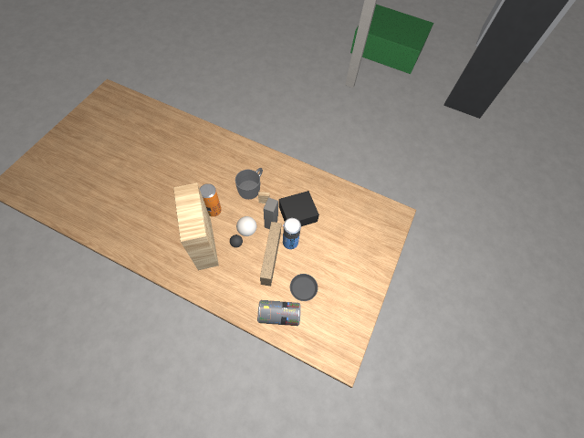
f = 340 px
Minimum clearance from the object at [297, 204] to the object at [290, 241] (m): 0.02 m
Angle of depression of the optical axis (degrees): 63°
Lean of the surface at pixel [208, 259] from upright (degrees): 0°
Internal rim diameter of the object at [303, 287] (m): 0.08 m
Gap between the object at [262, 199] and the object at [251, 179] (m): 0.01 m
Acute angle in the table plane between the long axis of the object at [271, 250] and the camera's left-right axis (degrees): 81°
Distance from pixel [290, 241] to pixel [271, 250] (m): 0.07 m
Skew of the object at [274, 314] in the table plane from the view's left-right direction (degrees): 4°
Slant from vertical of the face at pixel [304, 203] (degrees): 90°
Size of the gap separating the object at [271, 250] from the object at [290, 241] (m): 0.01 m
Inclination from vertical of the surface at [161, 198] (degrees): 90°
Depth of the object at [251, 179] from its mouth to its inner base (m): 0.06 m
